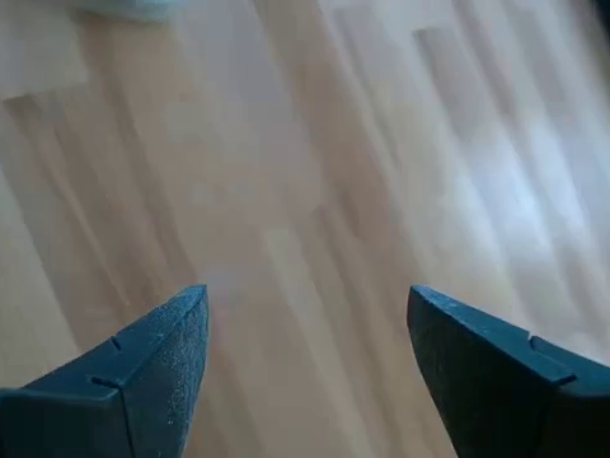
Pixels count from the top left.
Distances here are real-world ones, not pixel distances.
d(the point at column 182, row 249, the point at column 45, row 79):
0.089 m
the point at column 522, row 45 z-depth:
0.291 m
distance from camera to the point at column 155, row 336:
0.074 m
